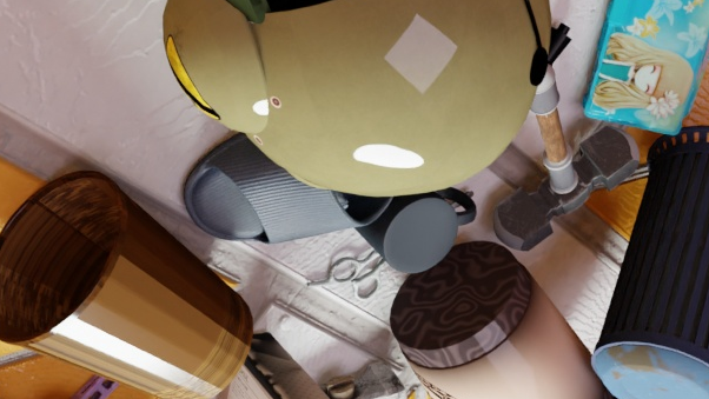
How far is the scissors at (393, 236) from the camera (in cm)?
96.6
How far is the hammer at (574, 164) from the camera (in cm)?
87.5
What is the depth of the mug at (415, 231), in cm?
92.3
